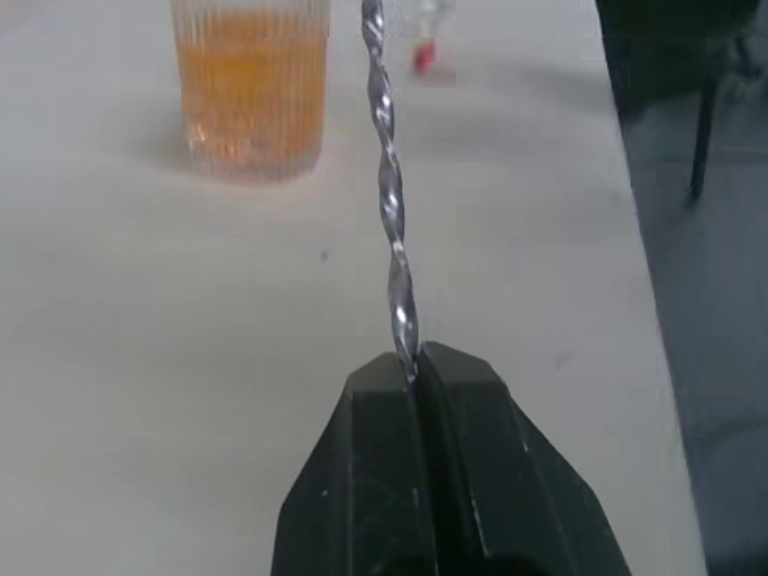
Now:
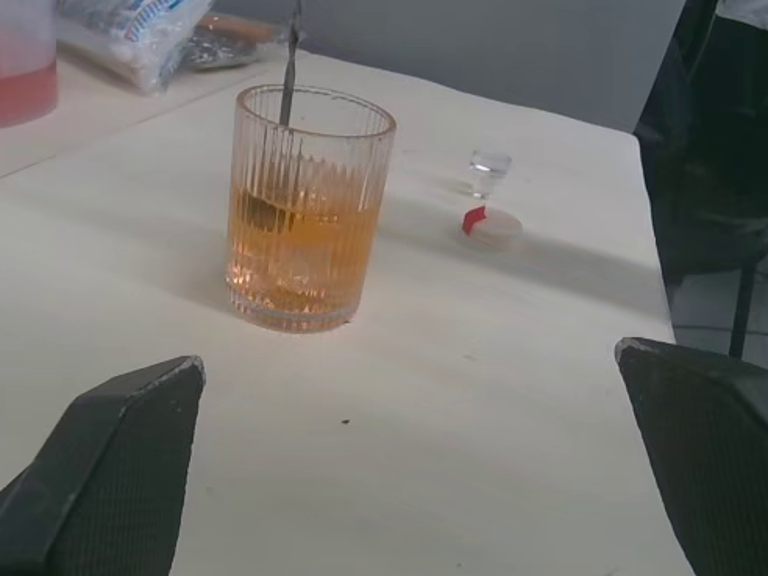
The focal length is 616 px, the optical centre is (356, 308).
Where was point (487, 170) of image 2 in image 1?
[435, 9]
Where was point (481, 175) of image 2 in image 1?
[429, 16]
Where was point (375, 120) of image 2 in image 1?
out of view
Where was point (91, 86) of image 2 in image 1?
out of view
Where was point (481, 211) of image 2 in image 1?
[431, 49]
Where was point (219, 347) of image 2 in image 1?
[192, 204]
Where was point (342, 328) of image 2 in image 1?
[308, 174]
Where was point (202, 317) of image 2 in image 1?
[170, 179]
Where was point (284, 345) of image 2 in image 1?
[255, 195]
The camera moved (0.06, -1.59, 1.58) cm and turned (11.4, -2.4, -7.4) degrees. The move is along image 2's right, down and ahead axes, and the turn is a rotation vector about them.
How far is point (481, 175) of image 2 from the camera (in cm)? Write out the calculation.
Same point in image 1: (429, 16)
Lens distortion: small
With the camera's turn undone = (429, 16) rotated by (-11.4, 2.4, 7.4) degrees = (477, 166)
Parallax in y = 166 - 175 = -9 px, too small to triangulate
Estimated depth ~ 45.2 cm
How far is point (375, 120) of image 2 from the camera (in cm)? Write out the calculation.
Same point in image 1: out of view, so can't triangulate
Estimated depth ~ 28.1 cm
